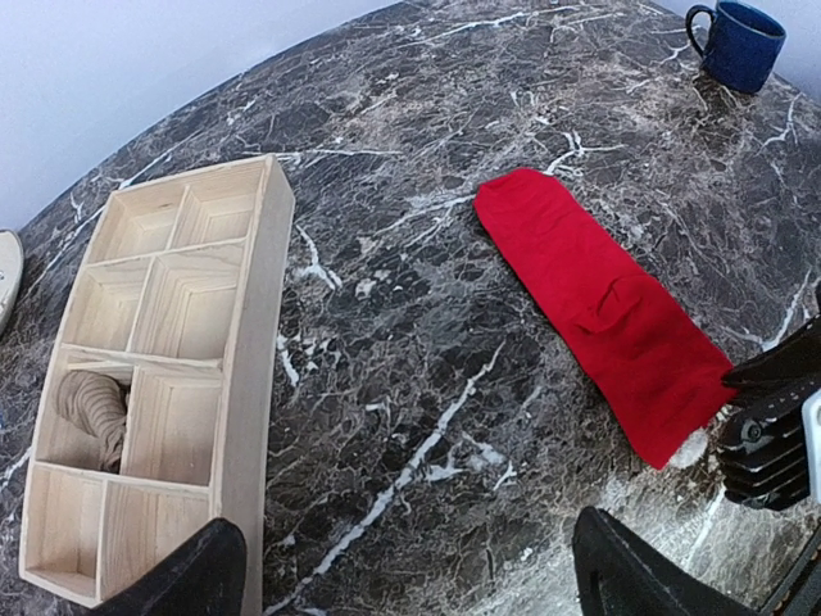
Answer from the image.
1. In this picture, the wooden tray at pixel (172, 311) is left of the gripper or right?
left
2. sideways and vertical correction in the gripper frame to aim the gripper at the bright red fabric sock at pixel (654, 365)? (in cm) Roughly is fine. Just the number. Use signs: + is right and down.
15, 4
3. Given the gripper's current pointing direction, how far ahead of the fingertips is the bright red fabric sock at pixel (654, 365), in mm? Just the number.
136
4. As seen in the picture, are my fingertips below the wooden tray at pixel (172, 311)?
yes
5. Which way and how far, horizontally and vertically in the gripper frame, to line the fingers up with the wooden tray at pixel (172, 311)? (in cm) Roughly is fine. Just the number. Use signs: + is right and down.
-16, 3
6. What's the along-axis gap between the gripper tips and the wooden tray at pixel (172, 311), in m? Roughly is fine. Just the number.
0.20
